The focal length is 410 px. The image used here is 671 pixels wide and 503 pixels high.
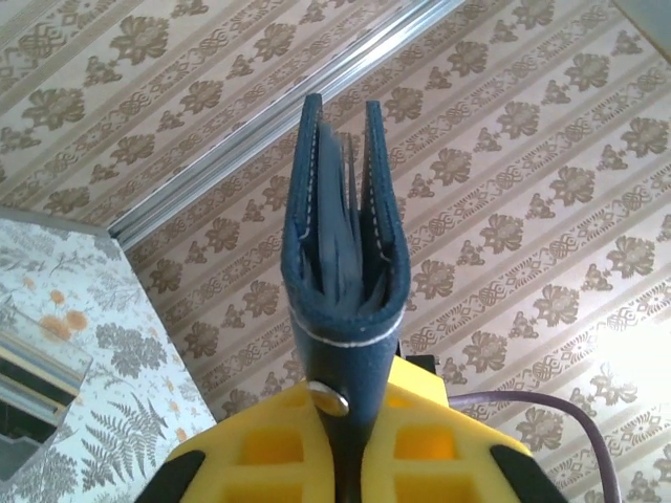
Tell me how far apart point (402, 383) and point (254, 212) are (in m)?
0.659

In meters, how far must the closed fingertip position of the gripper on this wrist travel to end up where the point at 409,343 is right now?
0.607

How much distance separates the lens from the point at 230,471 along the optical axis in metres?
0.058

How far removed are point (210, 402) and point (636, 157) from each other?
0.830 metres

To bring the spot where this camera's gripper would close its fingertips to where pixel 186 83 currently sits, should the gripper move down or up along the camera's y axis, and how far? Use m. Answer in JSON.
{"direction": "up", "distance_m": 0.274}

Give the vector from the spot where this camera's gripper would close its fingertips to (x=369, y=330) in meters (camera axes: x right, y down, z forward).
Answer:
(0.002, -0.024, -0.041)

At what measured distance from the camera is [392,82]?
0.735 metres

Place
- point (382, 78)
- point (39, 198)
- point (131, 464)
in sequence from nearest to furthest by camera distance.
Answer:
1. point (131, 464)
2. point (39, 198)
3. point (382, 78)

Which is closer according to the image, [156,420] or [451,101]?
[156,420]

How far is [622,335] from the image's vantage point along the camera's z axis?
62.2 centimetres

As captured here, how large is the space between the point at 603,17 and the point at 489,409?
0.679 meters

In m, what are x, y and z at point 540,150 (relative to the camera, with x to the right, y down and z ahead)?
(0.335, -0.170, 0.675)

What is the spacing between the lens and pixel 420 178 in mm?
705

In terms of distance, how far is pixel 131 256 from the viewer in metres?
0.793

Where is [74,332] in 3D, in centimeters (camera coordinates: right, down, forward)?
(-33.8, 10.3, 51.8)

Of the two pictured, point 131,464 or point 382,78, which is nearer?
point 131,464

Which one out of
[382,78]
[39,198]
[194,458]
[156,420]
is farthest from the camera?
[382,78]

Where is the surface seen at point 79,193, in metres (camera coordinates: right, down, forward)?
(-0.410, -0.093, 0.639)

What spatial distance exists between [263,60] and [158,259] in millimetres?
416

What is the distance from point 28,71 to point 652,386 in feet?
2.996

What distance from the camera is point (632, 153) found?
652 millimetres

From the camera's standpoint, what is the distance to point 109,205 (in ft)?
2.329

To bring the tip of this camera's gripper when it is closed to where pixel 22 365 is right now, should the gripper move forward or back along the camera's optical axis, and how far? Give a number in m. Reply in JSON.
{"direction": "forward", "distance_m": 0.261}

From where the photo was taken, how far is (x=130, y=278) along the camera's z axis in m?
0.700

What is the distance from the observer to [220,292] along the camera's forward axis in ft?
2.461

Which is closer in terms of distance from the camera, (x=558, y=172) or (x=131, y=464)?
(x=131, y=464)

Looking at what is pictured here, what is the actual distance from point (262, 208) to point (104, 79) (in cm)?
32.6
